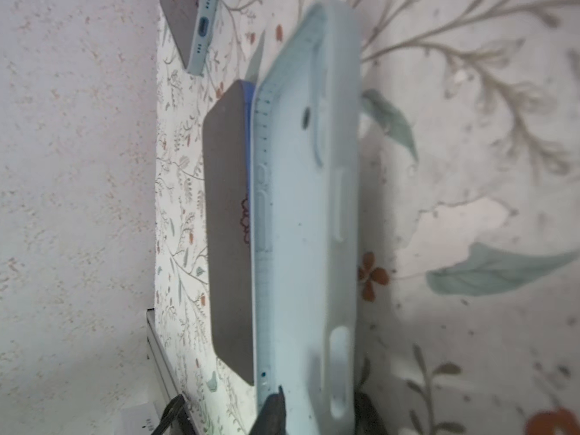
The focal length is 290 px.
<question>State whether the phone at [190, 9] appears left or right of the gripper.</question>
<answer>Left, judging by the image.</answer>
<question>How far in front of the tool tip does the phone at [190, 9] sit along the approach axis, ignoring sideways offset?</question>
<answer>The phone at [190, 9]: 7.8 inches.</answer>
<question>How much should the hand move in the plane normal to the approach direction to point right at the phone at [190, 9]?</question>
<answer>You'd move 3.5 inches left and 5.3 inches up.</answer>
